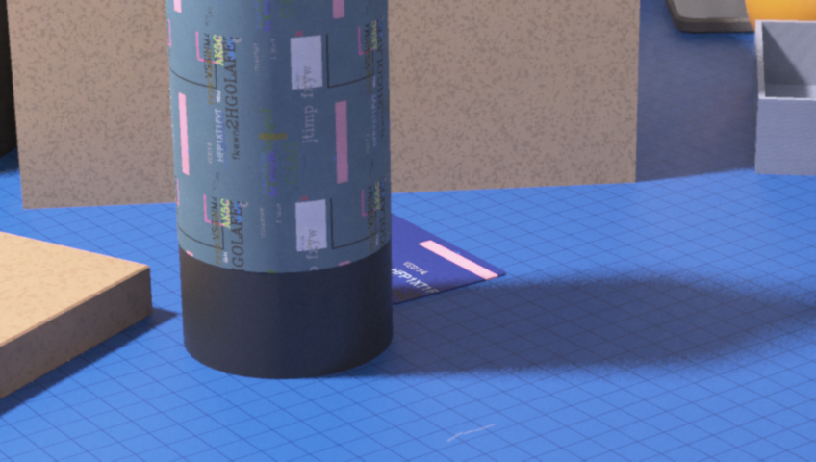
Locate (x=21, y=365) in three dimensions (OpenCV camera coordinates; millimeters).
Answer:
(-133, 46, 780)

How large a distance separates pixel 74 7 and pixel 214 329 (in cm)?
19.4

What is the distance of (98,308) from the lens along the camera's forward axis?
2.666ft

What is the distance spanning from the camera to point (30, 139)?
94.0 cm

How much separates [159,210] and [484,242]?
0.462 ft

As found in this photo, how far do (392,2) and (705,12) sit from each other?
0.309 m

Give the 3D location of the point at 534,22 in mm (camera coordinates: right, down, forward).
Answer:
(53, -87, 942)

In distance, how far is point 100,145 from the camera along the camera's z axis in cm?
94.4

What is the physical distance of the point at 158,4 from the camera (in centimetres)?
92.5

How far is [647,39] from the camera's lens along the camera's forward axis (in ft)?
3.860

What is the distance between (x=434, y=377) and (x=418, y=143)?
7.51 inches

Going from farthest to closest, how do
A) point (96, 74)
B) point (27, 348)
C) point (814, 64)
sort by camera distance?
point (814, 64), point (96, 74), point (27, 348)

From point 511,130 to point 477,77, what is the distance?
1.10 inches

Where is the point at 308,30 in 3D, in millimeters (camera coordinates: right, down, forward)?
(-33, -66, 744)

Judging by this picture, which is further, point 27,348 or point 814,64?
point 814,64

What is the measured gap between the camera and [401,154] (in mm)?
957

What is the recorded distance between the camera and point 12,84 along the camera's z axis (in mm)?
1014

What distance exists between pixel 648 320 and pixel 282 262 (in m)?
0.146

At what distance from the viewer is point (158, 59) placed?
3.060 feet

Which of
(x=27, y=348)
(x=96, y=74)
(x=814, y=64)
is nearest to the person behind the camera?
(x=27, y=348)

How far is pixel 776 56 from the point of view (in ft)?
3.566

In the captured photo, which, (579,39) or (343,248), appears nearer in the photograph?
(343,248)

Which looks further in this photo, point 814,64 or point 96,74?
point 814,64
